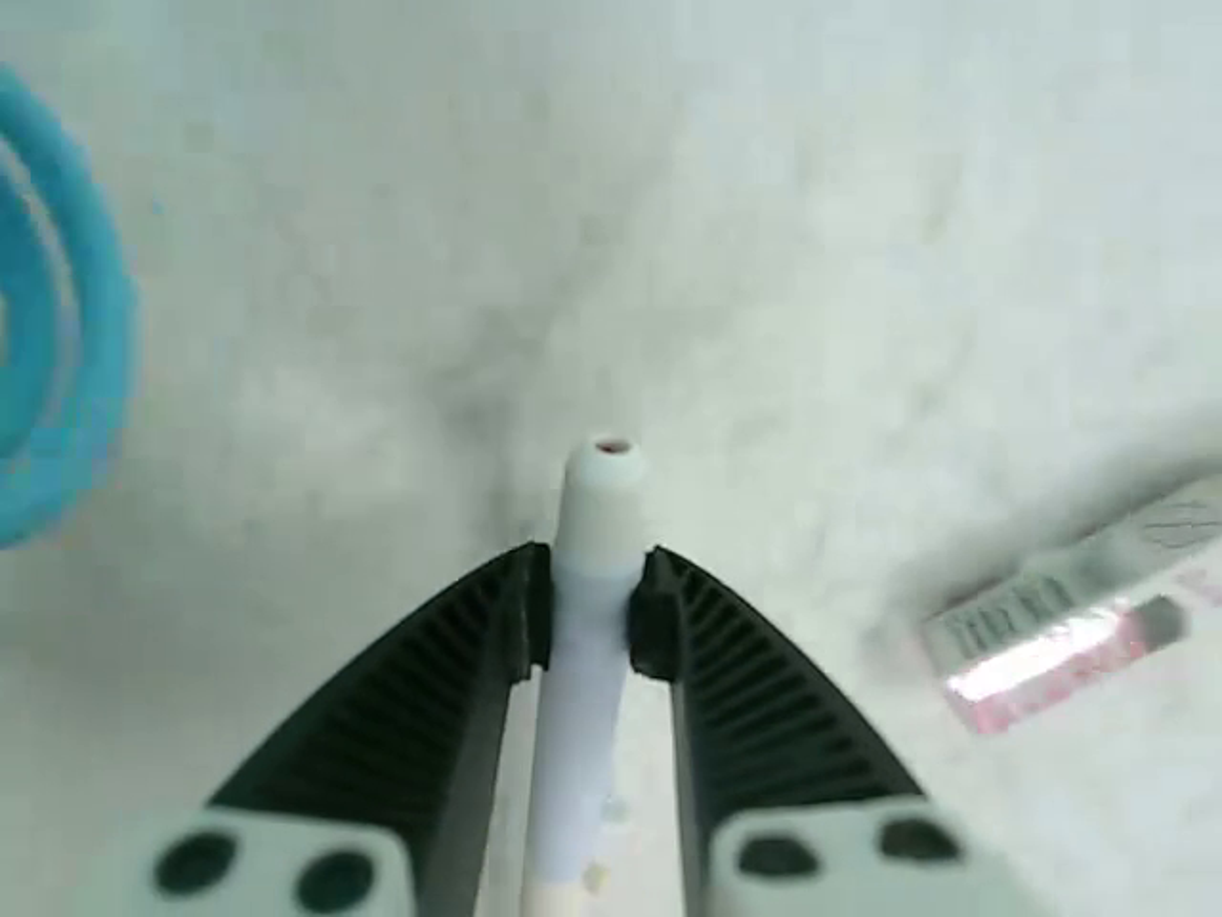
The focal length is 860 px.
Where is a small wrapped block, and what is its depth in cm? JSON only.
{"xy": [1058, 621], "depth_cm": 14.9}
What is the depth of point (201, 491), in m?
0.16
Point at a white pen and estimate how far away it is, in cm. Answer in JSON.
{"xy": [577, 726], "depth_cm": 14.2}
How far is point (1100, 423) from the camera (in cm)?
14.8
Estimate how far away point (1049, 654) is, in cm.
15.1
